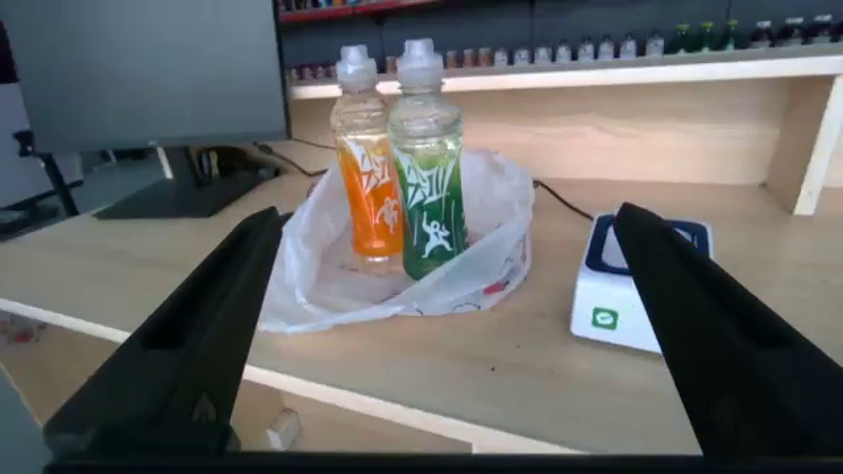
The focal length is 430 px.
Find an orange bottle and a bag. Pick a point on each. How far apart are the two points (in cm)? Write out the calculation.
Orange bottle: at (361, 111), depth ≈ 42.1 cm
Bag: at (323, 295), depth ≈ 43.1 cm
Gap in the image plane ≈ 18.6 cm
Depth gap = 43.1 − 42.1 = 1.0 cm
Total distance = √(gap in the image plane² + depth gap²) = √(18.6² + 1.0²) = 18.6 cm
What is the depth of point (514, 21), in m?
2.01
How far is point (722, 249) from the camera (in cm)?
47.3
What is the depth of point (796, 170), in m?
0.53
